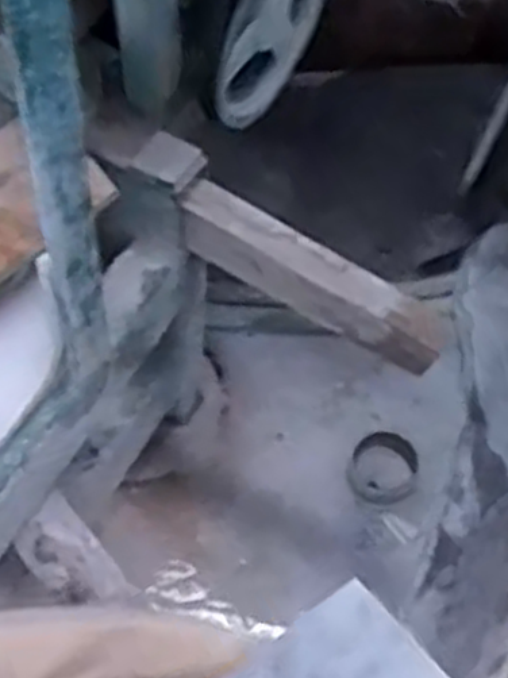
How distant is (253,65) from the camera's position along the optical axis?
0.99m

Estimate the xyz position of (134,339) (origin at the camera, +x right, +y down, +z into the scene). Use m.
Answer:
(-0.112, 0.000, 1.004)

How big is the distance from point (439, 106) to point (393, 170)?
117 mm

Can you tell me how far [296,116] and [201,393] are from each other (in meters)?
0.50

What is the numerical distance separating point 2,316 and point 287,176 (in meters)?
0.77

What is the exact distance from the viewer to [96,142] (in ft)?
3.09

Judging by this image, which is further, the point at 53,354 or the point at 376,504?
the point at 376,504

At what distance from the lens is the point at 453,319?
142.4 centimetres

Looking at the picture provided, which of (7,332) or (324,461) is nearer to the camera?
(7,332)

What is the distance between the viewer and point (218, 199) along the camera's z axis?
0.96 meters

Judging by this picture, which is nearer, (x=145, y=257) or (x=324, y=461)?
(x=145, y=257)

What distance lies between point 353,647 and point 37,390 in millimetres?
590

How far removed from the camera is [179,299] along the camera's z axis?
1.06 m

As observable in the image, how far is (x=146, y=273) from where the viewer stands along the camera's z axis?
1.00 metres

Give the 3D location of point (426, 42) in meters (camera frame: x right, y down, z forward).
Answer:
(0.258, -0.444, 1.569)

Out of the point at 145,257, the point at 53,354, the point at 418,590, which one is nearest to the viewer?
the point at 53,354

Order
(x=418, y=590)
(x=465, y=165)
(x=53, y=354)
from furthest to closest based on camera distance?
(x=465, y=165)
(x=418, y=590)
(x=53, y=354)

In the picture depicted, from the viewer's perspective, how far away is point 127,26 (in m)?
0.87

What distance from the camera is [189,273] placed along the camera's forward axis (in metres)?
1.06

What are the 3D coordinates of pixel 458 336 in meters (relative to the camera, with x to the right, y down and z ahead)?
(0.269, -0.003, 1.395)

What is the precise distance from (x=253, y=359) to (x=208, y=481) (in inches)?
6.53

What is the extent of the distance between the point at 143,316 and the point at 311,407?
17.11 inches

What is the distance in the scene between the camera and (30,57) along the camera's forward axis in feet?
1.99
